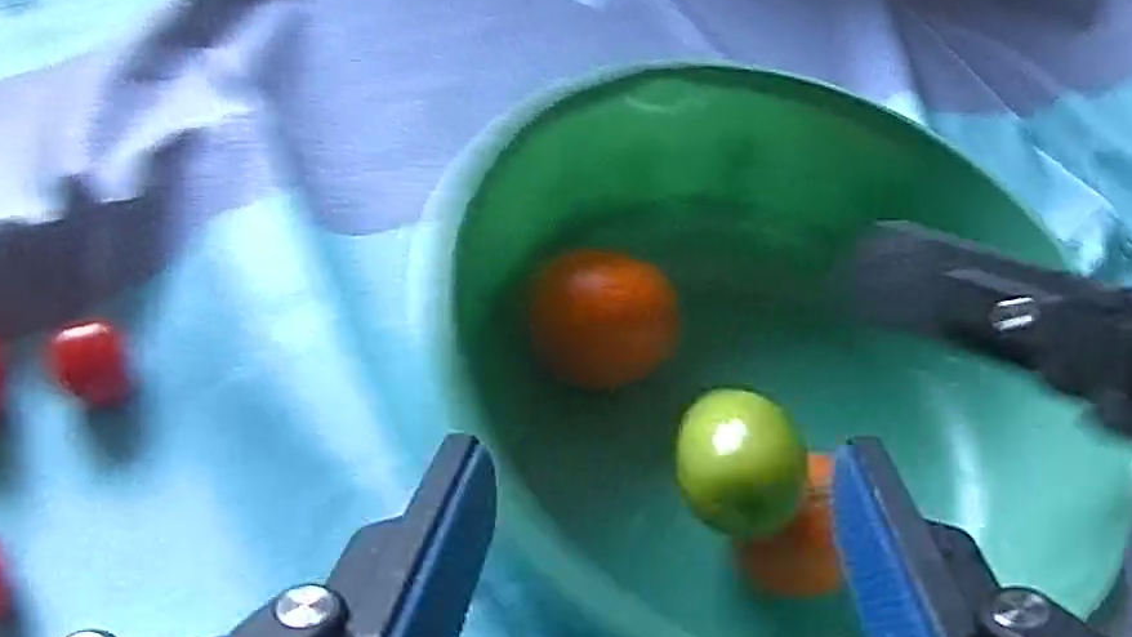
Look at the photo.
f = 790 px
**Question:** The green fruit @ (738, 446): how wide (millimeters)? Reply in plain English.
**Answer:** The true width of the green fruit @ (738, 446) is 33 mm.

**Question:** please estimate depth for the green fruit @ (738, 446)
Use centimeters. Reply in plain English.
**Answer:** Looking through the camera, the green fruit @ (738, 446) is about 19.0 cm away.

